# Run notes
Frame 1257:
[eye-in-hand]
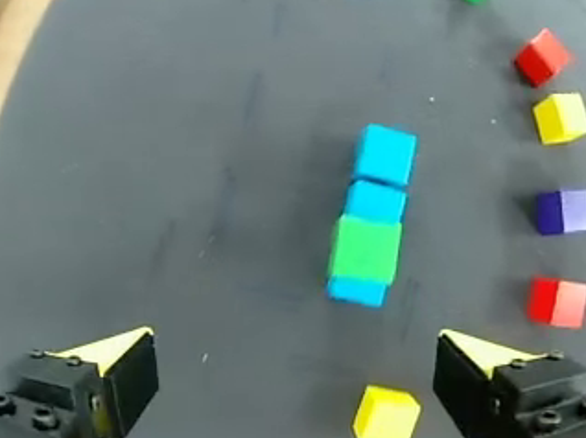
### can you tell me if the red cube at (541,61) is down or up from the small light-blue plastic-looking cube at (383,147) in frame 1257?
up

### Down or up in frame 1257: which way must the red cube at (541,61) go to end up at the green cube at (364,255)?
down

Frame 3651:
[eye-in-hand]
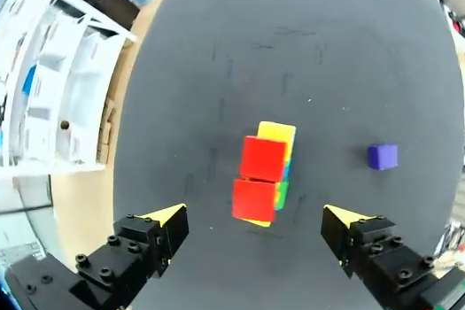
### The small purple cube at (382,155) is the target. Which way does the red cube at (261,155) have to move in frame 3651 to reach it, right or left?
right

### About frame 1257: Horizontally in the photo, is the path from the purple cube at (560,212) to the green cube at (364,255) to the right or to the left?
left

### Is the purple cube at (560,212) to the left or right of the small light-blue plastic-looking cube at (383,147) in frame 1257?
right

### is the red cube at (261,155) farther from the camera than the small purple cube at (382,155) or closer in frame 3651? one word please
closer

